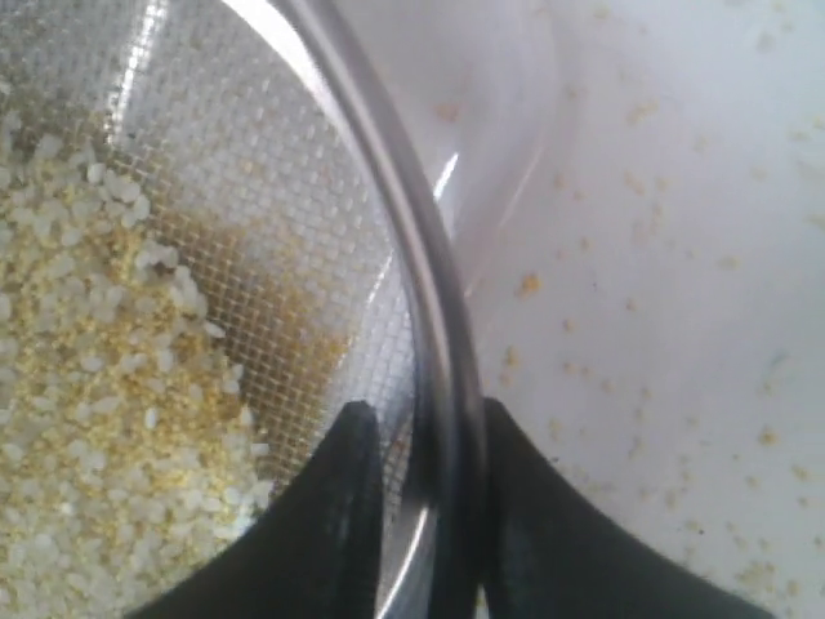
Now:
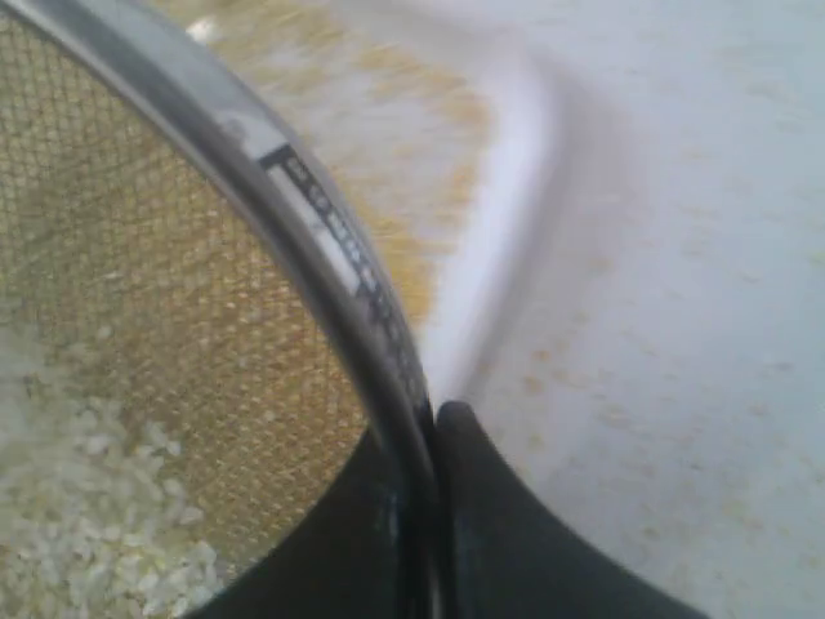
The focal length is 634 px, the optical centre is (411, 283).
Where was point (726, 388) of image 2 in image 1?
[725, 417]
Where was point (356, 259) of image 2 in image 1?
moved
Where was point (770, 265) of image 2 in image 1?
[754, 230]
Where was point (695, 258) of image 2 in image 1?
[645, 240]
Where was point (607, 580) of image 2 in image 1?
on the gripper
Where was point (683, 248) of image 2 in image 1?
[626, 228]
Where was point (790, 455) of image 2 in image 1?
out of view
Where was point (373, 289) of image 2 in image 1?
moved
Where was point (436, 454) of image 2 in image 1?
on the gripper
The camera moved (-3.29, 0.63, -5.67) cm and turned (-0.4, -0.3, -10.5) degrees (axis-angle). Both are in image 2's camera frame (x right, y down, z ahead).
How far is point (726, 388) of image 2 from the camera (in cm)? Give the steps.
Same point in image 1: (725, 417)
Lens distortion: small
With the camera's turn undone = (725, 417) rotated by (0.4, 0.3, 10.5) degrees = (699, 468)
Shift in y = 468 - 388 = 80 px
Pixels from centre = 468 - 283 = 185 px
Depth = (focal length * move down - pixels from centre * move ahead) / shift = (634 * 0.63 - 185 * (-5.67)) / 80 = (399.42 - (-1048.95)) / 80 = 1448.37 / 80 = 18.1 cm
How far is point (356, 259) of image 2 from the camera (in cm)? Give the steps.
Same point in image 1: it moved, so can't triangulate
Depth by eye: about 7.9 cm
